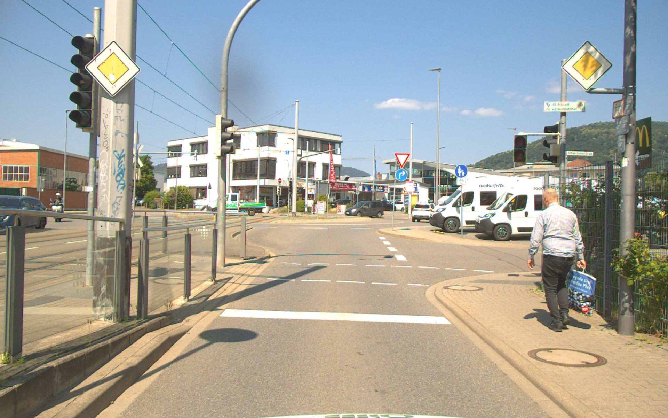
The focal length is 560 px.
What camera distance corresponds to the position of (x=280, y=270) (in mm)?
12500

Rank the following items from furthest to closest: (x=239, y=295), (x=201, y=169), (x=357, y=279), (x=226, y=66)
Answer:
(x=201, y=169), (x=226, y=66), (x=357, y=279), (x=239, y=295)

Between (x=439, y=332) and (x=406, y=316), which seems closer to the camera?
(x=439, y=332)

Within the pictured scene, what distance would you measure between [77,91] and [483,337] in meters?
6.78

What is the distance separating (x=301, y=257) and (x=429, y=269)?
3657 mm

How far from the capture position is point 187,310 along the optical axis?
7.62 meters

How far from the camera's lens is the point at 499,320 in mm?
7363

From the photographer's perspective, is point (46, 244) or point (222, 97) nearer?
point (222, 97)

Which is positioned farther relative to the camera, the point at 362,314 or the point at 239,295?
the point at 239,295

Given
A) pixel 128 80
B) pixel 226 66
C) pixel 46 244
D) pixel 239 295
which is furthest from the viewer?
pixel 46 244

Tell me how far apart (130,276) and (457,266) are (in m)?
8.33

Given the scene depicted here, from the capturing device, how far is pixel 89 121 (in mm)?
8558

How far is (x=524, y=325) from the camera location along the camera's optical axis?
23.4 feet

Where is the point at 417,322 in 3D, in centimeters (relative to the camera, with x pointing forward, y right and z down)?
(749, 104, 148)

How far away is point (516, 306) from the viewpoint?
8.54m

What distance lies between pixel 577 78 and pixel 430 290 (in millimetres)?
5169

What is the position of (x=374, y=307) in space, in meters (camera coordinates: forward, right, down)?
(8.53, 0.53, 1.47)

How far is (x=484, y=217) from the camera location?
2529 cm

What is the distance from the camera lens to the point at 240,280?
10.6 m

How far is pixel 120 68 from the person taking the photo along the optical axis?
19.4 ft

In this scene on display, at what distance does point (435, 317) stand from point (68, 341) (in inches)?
190

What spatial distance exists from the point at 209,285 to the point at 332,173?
61.2 metres

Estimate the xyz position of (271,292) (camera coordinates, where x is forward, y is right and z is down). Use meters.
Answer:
(9.56, -1.16, 1.40)
